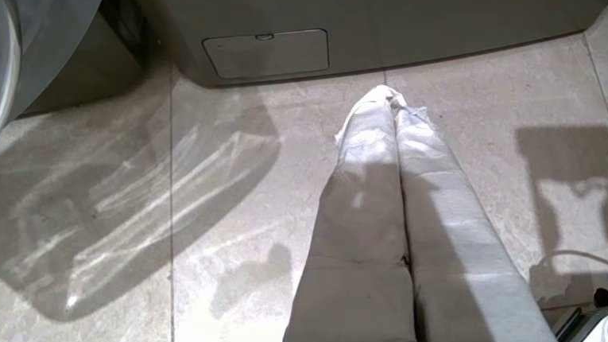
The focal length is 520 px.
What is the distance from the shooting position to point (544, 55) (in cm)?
78.0

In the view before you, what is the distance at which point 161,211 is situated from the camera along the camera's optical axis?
2.457ft

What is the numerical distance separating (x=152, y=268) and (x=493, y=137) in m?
0.52

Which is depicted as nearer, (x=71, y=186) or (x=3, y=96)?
(x=3, y=96)

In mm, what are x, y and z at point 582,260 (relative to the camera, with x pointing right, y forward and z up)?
(379, 682, -122)

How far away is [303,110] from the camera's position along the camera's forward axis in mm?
781

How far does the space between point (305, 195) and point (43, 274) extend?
0.37 m

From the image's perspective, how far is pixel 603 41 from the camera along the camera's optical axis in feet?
2.56

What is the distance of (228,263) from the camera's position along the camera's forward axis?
2.358 feet

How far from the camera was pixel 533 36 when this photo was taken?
74.9cm

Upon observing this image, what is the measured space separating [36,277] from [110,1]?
383mm

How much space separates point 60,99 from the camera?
769 mm

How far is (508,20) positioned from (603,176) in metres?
0.27

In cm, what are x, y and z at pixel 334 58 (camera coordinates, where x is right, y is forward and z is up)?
(4.3, 72.7, 16.1)

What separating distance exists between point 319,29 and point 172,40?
189 mm

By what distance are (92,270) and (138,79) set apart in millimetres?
289

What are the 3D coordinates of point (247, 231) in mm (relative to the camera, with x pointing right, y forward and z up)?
(-77, 731, -82)

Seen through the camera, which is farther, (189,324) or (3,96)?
(189,324)

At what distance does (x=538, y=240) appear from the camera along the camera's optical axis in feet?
2.28

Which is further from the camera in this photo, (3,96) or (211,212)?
(211,212)

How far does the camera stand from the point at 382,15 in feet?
2.10
